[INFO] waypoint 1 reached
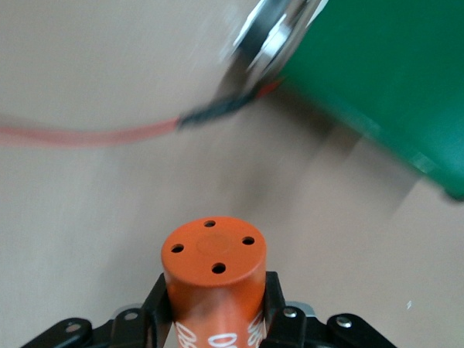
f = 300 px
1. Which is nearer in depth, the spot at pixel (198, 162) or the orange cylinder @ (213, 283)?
the orange cylinder @ (213, 283)
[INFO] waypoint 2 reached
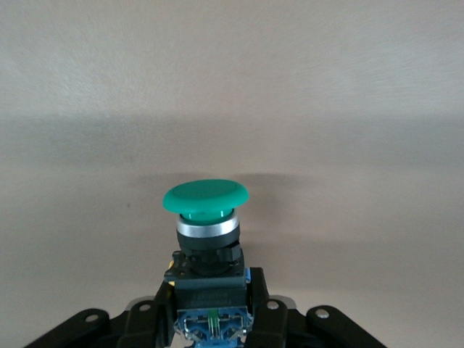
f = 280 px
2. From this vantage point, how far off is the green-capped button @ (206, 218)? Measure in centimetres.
13.0 cm
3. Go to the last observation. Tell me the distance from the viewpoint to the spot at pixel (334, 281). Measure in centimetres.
19.3 cm
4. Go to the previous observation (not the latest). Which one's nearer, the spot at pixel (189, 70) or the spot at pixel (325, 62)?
the spot at pixel (325, 62)
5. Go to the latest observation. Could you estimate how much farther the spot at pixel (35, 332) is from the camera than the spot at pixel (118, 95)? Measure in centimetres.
4.7 cm
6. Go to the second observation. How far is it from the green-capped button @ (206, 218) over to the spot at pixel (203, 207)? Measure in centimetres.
0.6 cm
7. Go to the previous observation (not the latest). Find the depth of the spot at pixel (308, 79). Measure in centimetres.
15.7 cm
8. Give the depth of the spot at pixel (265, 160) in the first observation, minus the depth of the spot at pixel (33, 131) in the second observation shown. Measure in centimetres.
5.3 cm
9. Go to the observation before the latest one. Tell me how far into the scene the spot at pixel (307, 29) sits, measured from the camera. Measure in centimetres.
14.6 cm
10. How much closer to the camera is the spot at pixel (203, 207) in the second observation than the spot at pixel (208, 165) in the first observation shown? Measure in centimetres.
10.0 cm
